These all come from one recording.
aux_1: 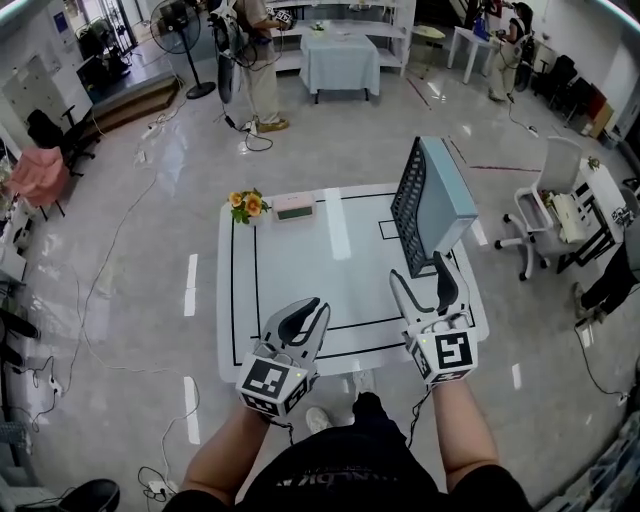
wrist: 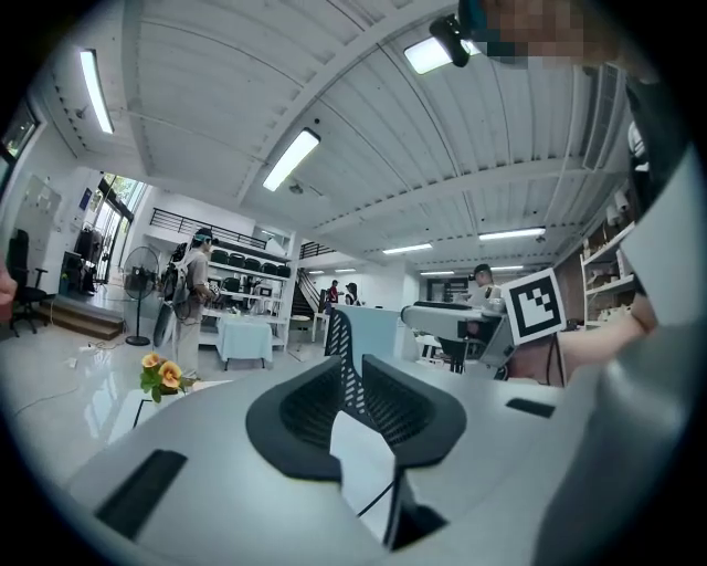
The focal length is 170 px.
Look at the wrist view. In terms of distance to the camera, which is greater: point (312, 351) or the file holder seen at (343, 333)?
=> Point (312, 351).
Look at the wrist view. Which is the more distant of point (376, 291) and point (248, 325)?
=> Point (376, 291).
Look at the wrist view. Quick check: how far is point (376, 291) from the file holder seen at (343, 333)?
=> 15.8 ft.
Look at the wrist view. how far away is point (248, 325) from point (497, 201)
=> 13.6 ft.
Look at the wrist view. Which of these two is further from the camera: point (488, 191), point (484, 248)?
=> Point (484, 248).
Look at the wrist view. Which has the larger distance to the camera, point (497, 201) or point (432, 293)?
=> Point (432, 293).
